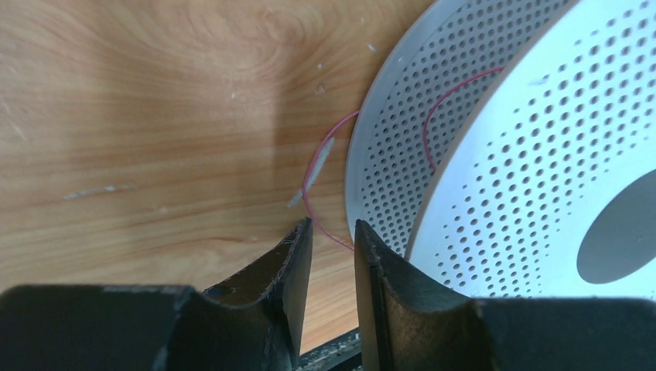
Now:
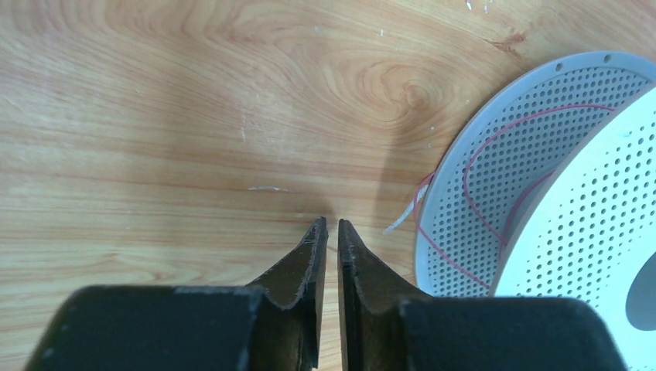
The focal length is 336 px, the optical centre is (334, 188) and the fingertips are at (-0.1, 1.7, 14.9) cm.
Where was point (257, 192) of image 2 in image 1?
[79, 199]
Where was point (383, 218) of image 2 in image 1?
[284, 189]
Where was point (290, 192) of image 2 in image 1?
[133, 189]
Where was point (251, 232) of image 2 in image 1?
[95, 247]
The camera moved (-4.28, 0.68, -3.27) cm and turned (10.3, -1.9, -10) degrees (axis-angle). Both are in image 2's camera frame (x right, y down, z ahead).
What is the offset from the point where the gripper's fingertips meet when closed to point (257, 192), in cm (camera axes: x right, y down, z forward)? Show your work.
Match in image 1: (79, 199)
Lens distortion: small
With the camera's turn undone = (79, 199) rotated by (-10.3, 1.9, 10) degrees = (90, 216)
Parallax in x = 90 - 257 = -167 px
Pixels from centre = 90 - 334 = -244 px
Depth = (focal length * move right - pixels from centre * move ahead) / parallax = (336 * (-4.28) - (-244) * (-3.27)) / (-167) = (-1438.08 - 797.88) / (-167) = -2235.96 / (-167) = 13.4 cm
Right of the camera = (x - centre x) * depth / focal length = (257 - 334) * 13.4 / 336 = -3.1 cm
Down from the camera = (y - centre y) * depth / focal length = (192 - 188) * 13.4 / 336 = 0.2 cm
Offset = (right, down, depth) - fingertips = (-3.1, 0.2, 13.4) - (-0.1, 1.7, 14.9) = (-3.0, -1.5, -1.5) cm
Between the fingers? no
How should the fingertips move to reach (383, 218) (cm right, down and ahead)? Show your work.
Match in image 1: (284, 189)
Lens distortion: small
With the camera's turn undone = (284, 189) rotated by (-10.3, 1.9, 10) degrees = (290, 242)
Parallax in x = 290 - 383 = -93 px
Pixels from centre = 290 - 334 = -44 px
Depth = (focal length * move right - pixels from centre * move ahead) / parallax = (336 * (-4.28) - (-44) * (-3.27)) / (-93) = (-1438.08 - 143.88) / (-93) = -1581.96 / (-93) = 17.0 cm
Right of the camera = (x - centre x) * depth / focal length = (383 - 334) * 17.0 / 336 = 2.5 cm
Down from the camera = (y - centre y) * depth / focal length = (218 - 188) * 17.0 / 336 = 1.5 cm
Offset = (right, down, depth) - fingertips = (2.5, 1.5, 17.0) - (-0.1, 1.7, 14.9) = (2.6, -0.2, 2.1) cm
Between the fingers? maybe
